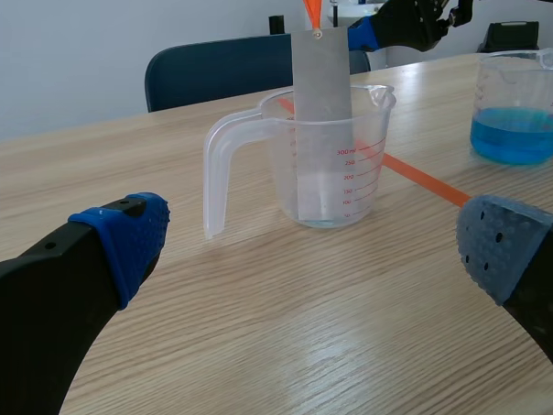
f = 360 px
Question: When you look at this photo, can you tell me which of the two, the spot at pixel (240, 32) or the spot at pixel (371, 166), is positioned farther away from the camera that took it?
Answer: spot at pixel (240, 32)

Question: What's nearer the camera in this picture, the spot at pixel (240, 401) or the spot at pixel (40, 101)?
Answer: spot at pixel (240, 401)

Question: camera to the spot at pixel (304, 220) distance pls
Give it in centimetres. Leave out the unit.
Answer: 26.5

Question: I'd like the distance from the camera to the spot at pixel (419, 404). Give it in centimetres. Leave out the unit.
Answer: 15.4

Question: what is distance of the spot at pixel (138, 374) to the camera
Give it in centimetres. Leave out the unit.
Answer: 17.7

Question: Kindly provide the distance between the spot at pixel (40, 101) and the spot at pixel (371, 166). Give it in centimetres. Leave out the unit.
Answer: 158.1

